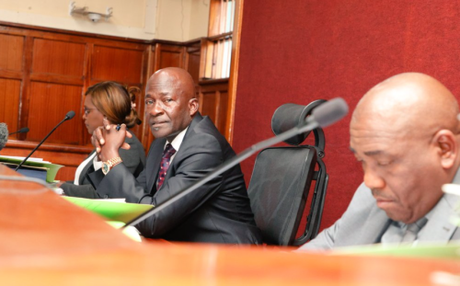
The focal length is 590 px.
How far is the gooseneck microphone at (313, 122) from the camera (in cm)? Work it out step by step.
Edge pixels: (119, 228), (348, 111)
Physical span parallel to the image plane ≈ 43.2 cm
Span in pixels = √((348 − 119)² + (228 − 111)²) = 257 px
Distance from the camera = focal length × physical span / span in pixels = 590 × 43.2 / 257 = 99.2 cm
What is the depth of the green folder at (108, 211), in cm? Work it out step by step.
Edge pixels: (63, 196), (150, 208)
Physical span parallel to the image plane ≈ 25.5 cm
Span in pixels = √((150 − 63)² + (208 − 196)²) = 88 px
Distance from the camera = focal length × physical span / span in pixels = 590 × 25.5 / 88 = 171.0 cm
